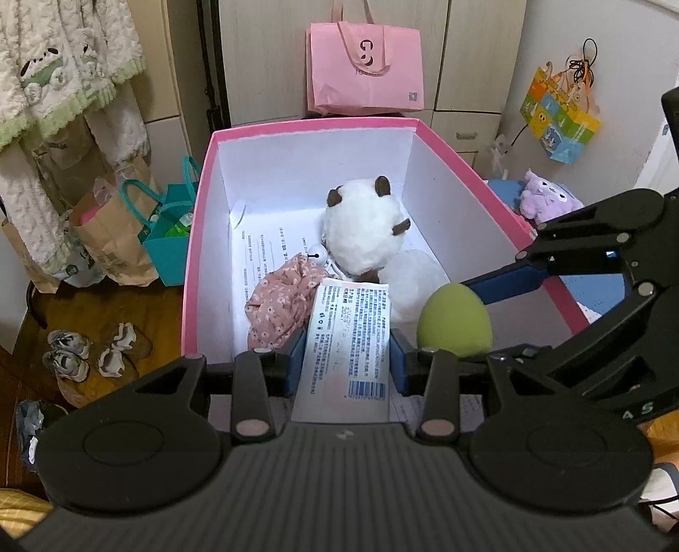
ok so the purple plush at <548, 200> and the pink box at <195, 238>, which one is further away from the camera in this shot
The purple plush is deeper.

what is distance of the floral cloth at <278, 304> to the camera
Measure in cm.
It's about 21.2 cm away.

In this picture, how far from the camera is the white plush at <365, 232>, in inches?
10.0 in or so.

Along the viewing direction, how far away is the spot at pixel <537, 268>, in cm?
Roughly 14.2 cm from the viewpoint.

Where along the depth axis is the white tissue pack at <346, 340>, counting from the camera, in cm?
About 14.1 cm.

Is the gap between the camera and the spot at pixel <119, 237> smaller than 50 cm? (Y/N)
N.

